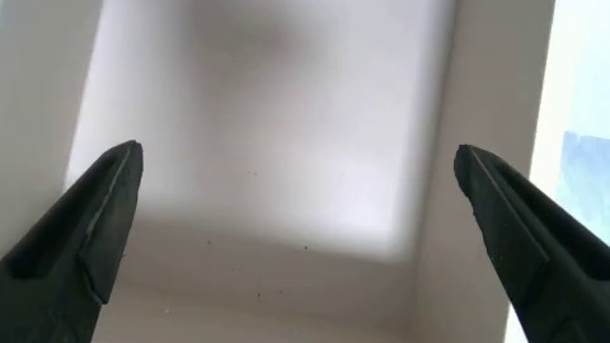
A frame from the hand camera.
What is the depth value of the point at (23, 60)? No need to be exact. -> 0.26m.
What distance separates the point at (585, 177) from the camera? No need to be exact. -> 0.80m.
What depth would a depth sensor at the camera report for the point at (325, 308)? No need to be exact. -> 0.38m.
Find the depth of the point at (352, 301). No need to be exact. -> 0.38m.
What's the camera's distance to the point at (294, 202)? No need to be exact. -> 0.36m.
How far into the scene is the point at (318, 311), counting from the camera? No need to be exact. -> 0.38m.
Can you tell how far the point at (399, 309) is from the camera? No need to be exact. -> 0.39m.
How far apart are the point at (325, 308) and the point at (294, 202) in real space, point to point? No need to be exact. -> 0.10m.
